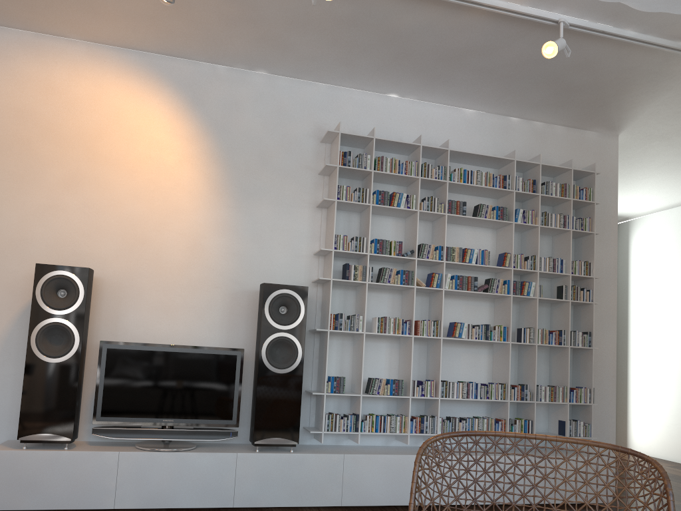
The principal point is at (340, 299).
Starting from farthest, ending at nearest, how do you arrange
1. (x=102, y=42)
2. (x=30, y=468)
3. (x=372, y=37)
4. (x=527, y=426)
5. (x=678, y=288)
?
(x=678, y=288) → (x=527, y=426) → (x=102, y=42) → (x=372, y=37) → (x=30, y=468)

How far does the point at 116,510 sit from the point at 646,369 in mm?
5865

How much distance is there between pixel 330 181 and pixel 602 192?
7.28 ft

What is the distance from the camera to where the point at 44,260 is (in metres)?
3.53

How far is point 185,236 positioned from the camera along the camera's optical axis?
3.76 m

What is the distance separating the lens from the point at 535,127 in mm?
4506

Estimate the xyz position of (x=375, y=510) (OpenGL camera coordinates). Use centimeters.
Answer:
(21, -127, -355)

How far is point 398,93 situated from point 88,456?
307cm

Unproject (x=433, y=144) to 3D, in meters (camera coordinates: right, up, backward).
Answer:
(0.68, 1.13, -4.27)

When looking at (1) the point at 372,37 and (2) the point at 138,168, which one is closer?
(1) the point at 372,37

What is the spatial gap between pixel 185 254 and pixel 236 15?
4.72 feet

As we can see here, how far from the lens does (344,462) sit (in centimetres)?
355

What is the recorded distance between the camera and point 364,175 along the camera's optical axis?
157 inches

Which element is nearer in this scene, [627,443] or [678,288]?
[678,288]

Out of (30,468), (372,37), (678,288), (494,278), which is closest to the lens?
(30,468)

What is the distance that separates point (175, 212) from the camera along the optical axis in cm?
375

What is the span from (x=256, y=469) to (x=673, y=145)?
13.7 feet

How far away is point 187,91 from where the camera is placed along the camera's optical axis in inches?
151

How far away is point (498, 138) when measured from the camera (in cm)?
441

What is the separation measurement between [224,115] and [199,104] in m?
0.17

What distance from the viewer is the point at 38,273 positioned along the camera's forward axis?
3216 millimetres

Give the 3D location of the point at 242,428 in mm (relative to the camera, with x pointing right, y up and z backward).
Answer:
(-626, -820, -3756)

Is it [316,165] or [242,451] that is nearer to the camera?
[242,451]
